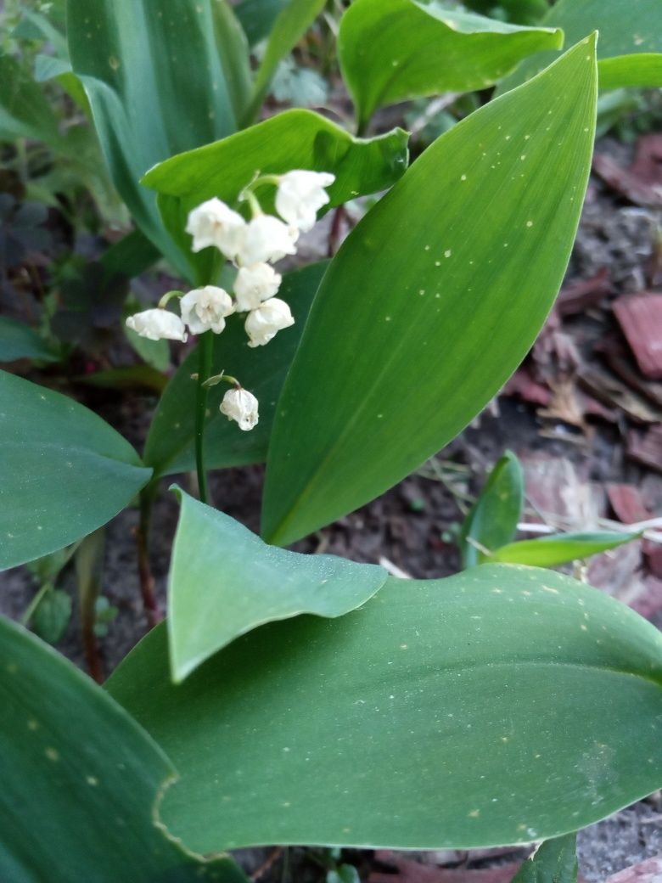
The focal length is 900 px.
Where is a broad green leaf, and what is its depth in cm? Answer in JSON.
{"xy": [434, 299], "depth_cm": 23.9}
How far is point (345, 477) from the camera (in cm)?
26.3
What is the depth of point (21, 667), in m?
0.177
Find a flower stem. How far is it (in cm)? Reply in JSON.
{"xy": [202, 409], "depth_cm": 23.5}
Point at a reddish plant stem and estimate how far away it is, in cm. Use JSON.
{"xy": [145, 559], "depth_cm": 30.4}
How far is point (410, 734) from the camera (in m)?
0.195
